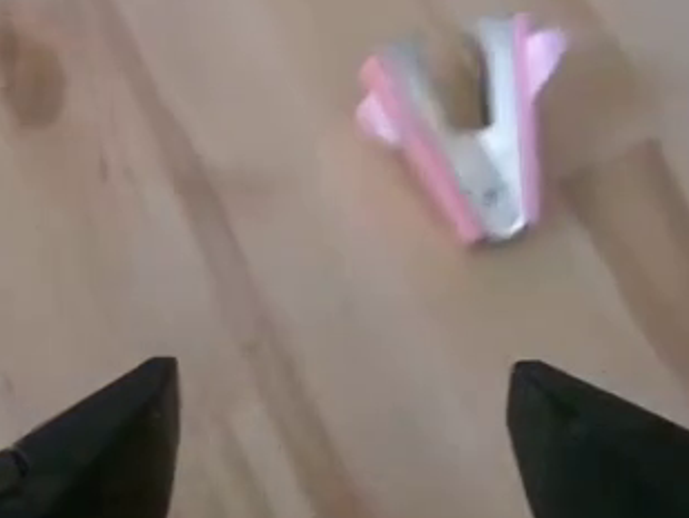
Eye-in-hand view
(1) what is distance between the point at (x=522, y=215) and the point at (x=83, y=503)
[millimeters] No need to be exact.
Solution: 143
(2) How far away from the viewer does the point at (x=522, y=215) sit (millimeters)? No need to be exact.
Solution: 186
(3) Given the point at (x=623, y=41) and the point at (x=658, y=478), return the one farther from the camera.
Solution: point at (x=623, y=41)
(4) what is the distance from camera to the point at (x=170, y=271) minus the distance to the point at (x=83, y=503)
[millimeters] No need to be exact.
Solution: 120
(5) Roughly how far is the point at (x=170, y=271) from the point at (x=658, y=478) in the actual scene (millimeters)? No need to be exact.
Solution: 137
